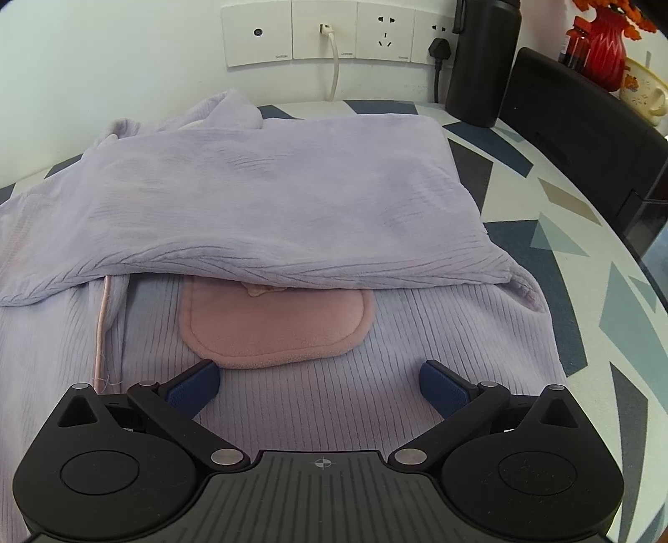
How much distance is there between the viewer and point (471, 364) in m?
0.15

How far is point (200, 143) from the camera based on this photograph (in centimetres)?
23.2

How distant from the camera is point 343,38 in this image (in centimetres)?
31.9

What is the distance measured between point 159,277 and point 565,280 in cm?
30.3

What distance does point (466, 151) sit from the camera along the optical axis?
310mm

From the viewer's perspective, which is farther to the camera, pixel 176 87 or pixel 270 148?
pixel 176 87

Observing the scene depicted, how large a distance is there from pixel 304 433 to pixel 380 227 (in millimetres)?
130

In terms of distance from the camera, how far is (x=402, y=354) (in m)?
0.15

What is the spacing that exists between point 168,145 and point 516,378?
0.30 m

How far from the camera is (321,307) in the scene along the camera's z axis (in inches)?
6.39

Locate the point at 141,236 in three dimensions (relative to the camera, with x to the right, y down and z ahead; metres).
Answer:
(-0.102, -0.031, 0.157)

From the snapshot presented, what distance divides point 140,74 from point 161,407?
43.5cm

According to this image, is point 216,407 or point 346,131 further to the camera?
point 346,131

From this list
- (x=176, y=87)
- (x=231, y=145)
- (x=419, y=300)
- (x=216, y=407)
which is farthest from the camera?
(x=176, y=87)

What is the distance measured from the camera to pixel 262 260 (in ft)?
0.51

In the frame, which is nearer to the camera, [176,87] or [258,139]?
[258,139]

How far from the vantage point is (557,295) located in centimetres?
19.0

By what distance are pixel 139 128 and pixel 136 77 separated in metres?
0.09

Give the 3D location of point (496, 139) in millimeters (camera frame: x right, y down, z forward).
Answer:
(248, -210, 346)

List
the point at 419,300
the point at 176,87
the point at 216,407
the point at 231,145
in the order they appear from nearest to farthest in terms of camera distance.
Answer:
the point at 216,407 → the point at 419,300 → the point at 231,145 → the point at 176,87

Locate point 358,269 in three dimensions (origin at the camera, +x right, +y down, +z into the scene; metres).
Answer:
(0.021, -0.011, 0.165)

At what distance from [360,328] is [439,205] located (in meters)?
0.10

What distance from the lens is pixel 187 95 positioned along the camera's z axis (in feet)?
1.11
